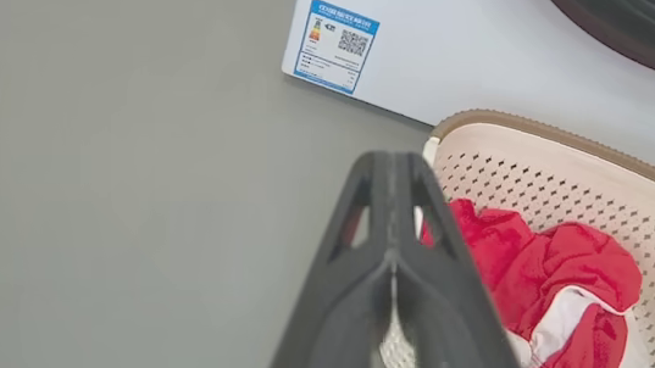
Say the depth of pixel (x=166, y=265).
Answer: 57.7 centimetres
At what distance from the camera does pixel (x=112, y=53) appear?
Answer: 69.6 centimetres
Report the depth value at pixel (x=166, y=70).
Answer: 69.5 centimetres
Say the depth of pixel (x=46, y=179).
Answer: 60.4 centimetres
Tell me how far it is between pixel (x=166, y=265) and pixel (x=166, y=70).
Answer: 23.7 centimetres
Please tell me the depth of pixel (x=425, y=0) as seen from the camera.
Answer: 53.8 centimetres
